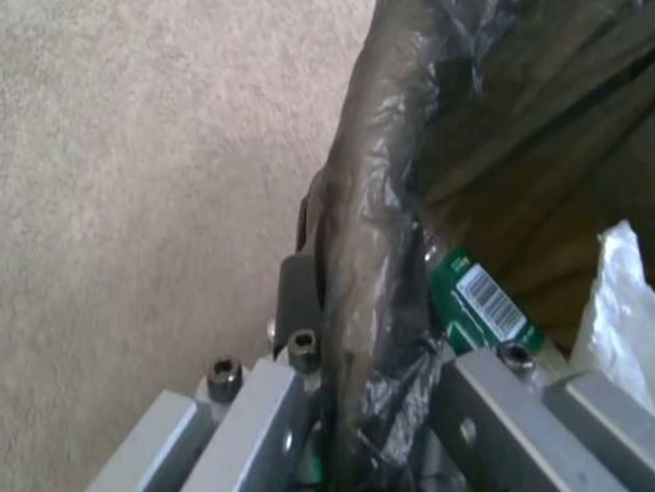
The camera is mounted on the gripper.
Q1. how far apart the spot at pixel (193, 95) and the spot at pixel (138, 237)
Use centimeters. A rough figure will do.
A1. Around 10 centimeters

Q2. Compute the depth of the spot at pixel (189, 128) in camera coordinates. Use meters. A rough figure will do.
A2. Around 0.33 meters

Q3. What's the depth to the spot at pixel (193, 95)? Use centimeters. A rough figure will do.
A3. Around 34 centimeters

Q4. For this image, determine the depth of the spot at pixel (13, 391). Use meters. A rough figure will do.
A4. Around 0.27 meters

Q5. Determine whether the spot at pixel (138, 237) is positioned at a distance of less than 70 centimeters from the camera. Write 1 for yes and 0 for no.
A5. 1

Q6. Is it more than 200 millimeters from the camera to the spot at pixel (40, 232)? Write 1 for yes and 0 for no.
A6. 1

